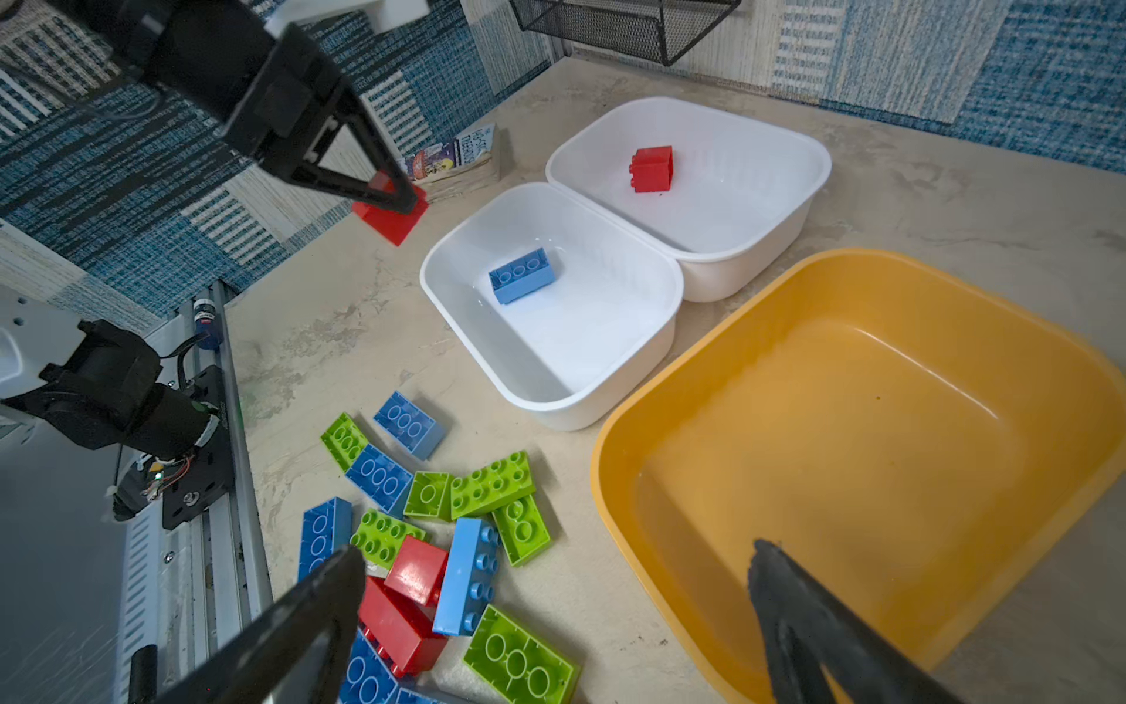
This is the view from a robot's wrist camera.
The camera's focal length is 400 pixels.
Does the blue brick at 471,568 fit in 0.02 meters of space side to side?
no
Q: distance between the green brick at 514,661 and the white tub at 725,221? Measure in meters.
0.382 meters
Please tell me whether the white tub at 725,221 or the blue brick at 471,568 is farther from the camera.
the white tub
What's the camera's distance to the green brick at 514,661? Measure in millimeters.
236 millimeters
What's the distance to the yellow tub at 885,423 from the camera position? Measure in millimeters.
257 millimeters
